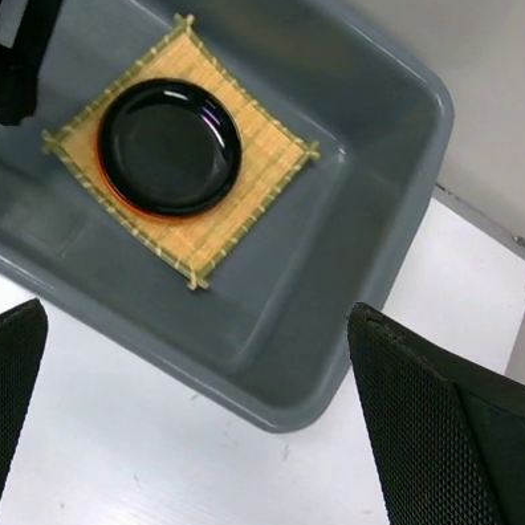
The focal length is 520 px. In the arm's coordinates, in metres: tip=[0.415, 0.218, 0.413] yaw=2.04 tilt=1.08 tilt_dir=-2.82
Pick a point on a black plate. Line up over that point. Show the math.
Black plate: pixel (170, 149)
Going straight down, the gripper lands at: (115, 331)
Gap right in the picture ~ 0.060 m
Gap up in the picture ~ 0.193 m
Picture right, in the arm's axes = (cos(yaw), sin(yaw)) = (cos(2.04), sin(2.04)) = (-0.452, 0.892)
Picture up, in the arm's axes = (-sin(yaw), cos(yaw)) = (-0.892, -0.452)
Move = gap right * picture right + gap up * picture up = 0.060 * (-0.452, 0.892) + 0.193 * (-0.892, -0.452) = (-0.199, -0.034) m
Goal = tip + move = (0.415, 0.218) + (-0.199, -0.034) = (0.216, 0.184) m
Length of the move = sqrt((-0.199)**2 + (-0.034)**2) = 0.202 m
Lined up before moving (within 0.02 m)? 0.202 >= 0.02, so no
